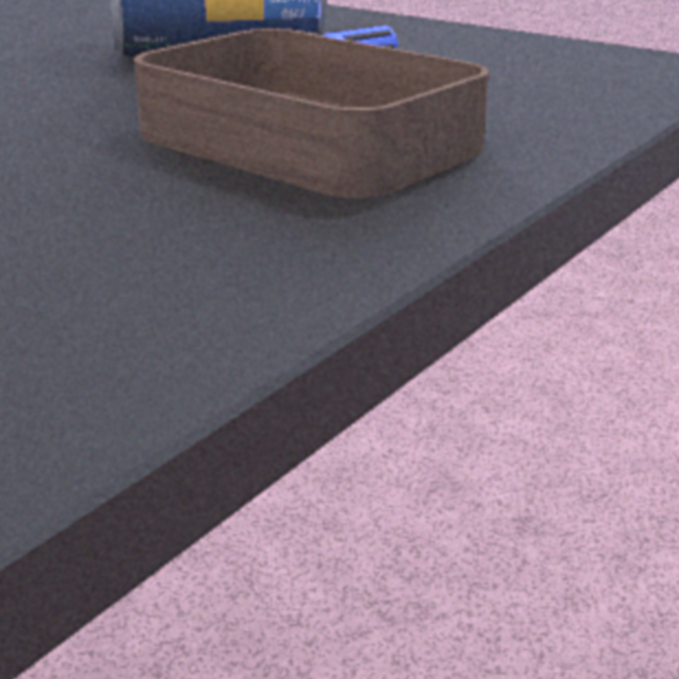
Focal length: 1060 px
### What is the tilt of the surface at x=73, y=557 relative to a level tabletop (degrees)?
90

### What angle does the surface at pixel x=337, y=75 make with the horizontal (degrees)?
90

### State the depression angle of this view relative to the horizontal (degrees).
28

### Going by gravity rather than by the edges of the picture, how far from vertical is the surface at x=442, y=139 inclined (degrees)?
0

